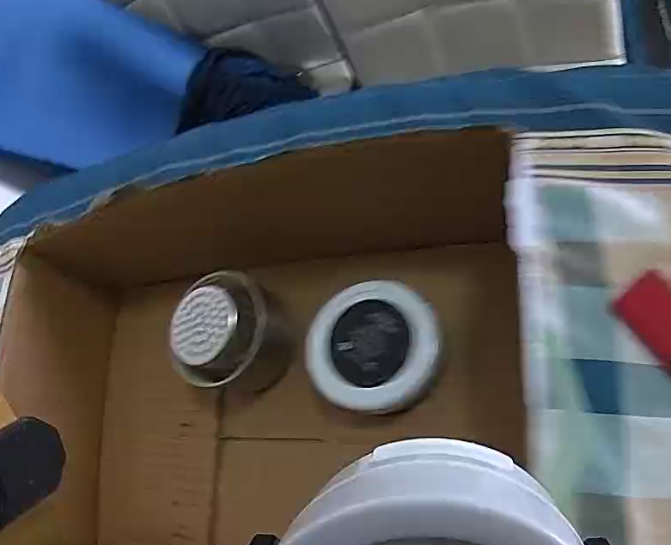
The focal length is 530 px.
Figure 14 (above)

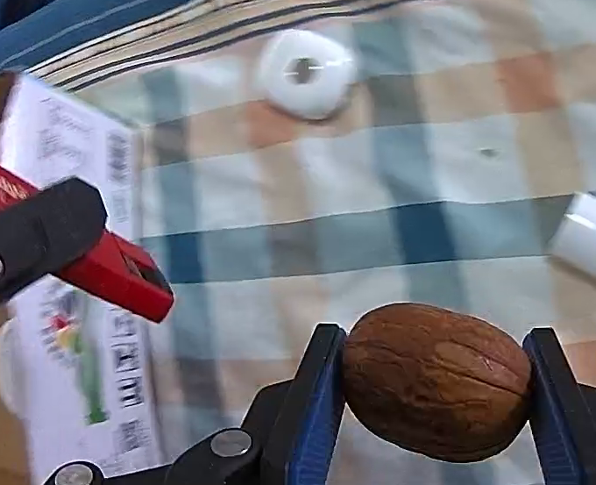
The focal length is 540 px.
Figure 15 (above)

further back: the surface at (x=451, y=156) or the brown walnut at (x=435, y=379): the surface at (x=451, y=156)
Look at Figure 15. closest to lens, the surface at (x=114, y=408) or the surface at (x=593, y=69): the surface at (x=593, y=69)
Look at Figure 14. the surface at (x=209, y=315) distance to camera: 0.293m
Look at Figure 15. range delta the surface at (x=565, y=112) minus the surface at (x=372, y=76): -0.045m
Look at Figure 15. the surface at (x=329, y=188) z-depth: 0.275m
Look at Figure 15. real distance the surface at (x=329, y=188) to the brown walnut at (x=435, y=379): 0.190m
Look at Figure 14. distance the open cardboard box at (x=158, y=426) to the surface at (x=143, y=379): 0.039m
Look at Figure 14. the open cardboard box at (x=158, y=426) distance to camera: 0.350m
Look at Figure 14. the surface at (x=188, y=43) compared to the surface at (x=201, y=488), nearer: the surface at (x=201, y=488)
